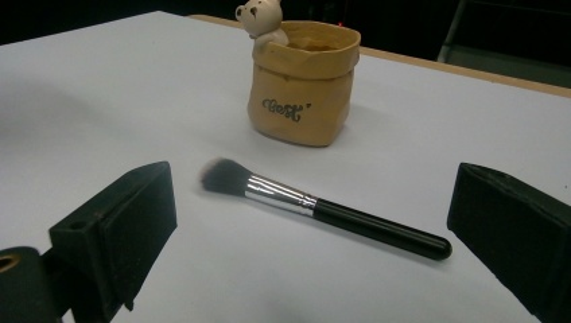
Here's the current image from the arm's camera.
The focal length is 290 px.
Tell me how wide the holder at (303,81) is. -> About 7.4 centimetres, judging by the image.
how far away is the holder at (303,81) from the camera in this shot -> That's 19.7 centimetres.
